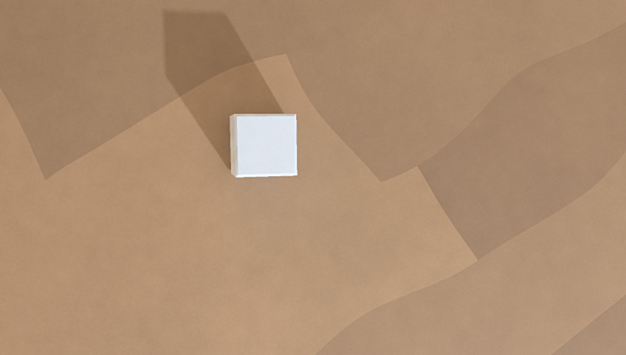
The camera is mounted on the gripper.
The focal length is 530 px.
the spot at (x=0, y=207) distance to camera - 14 cm
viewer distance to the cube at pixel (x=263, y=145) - 14 cm
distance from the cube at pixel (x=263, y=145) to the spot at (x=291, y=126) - 1 cm
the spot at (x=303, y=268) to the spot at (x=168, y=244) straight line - 4 cm
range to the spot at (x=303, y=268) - 17 cm
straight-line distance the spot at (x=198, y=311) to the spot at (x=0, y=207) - 6 cm
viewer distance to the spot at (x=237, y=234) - 16 cm
